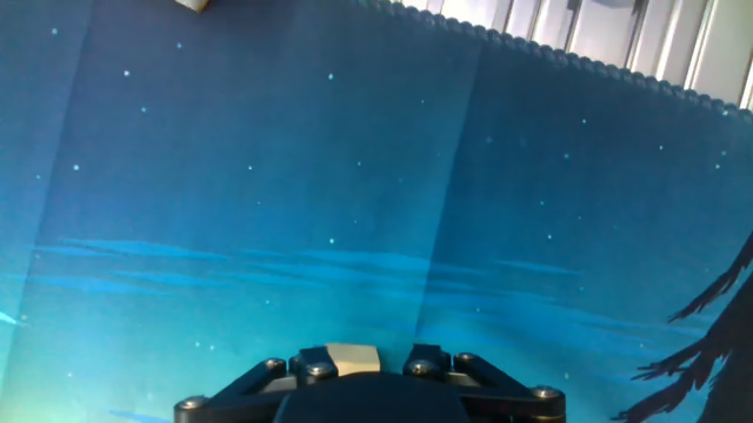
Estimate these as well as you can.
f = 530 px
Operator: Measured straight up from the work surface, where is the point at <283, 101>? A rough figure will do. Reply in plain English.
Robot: Its height is 0 cm.
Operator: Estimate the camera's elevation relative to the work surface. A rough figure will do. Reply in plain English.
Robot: It's 31 cm up.
